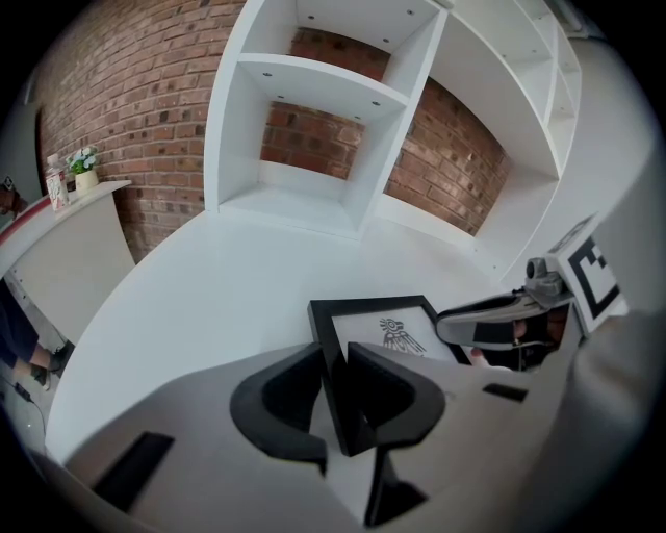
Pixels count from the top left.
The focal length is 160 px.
How far does the camera sit from the point at (x=256, y=248) (mm)? 194 mm
Estimate the distance from the camera to the point at (x=278, y=262). In mm, please. 185 mm
Looking at this photo, what's the depth of the point at (x=414, y=181) (mm)? 533 mm
How distant is the point at (x=278, y=262) from the point at (x=434, y=184) (mm)? 692 mm
